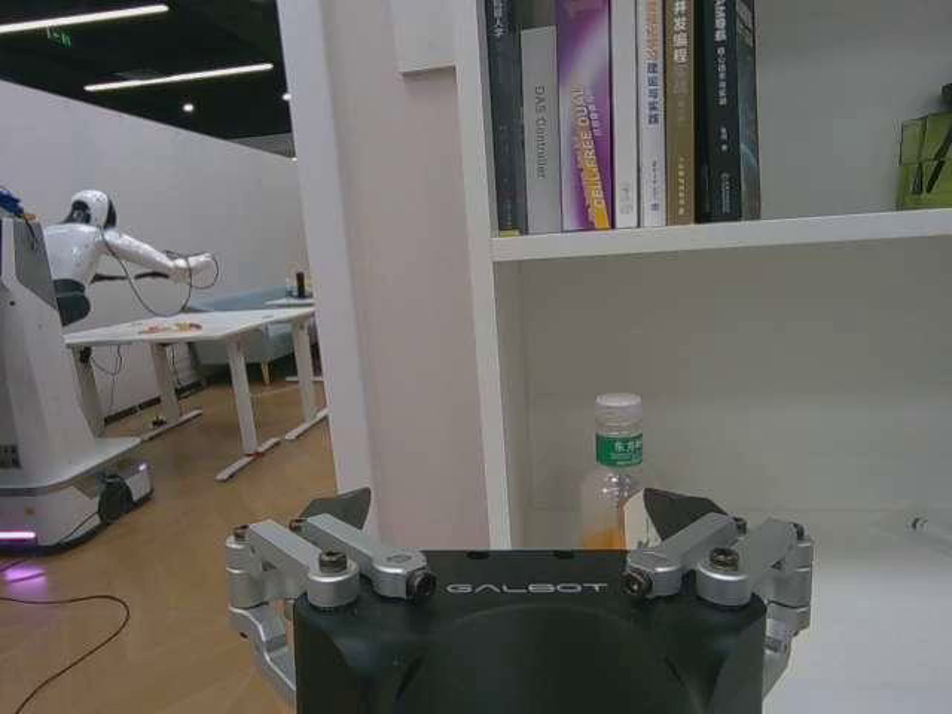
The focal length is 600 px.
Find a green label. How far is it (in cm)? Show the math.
Pixel: (613, 449)
Opposite edges: (597, 450), (641, 450)
Size in the image = 641 - 597 = 44 px
True size: about 3.7 cm
Depth = focal length * true size / size in the image = 600 * 3.7 / 44 = 50.5 cm
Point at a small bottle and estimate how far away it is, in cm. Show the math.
Pixel: (610, 487)
Opposite edges: (594, 470), (640, 470)
Size in the image = 640 - 594 = 46 px
True size: about 3.8 cm
Depth = focal length * true size / size in the image = 600 * 3.8 / 46 = 49.6 cm
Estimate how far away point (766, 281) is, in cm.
66.5
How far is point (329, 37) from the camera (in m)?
0.68
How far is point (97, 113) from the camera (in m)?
3.78
